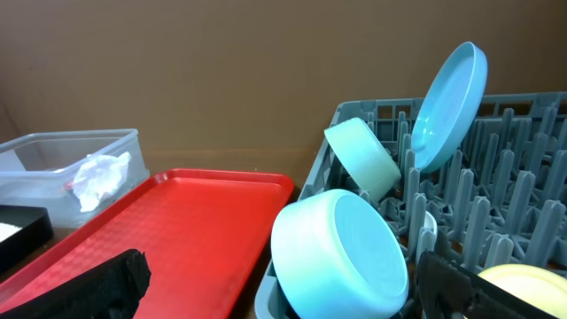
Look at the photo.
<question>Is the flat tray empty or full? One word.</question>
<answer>Empty</answer>
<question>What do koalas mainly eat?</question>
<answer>Koalas mainly eat eucalyptus leaves.</answer>
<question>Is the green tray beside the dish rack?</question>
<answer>The tray there is red, not green.</answer>
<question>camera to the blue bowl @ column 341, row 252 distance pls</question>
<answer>~7.3 inches</answer>
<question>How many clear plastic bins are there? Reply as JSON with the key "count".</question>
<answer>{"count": 1}</answer>
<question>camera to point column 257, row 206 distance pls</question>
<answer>~18.0 inches</answer>
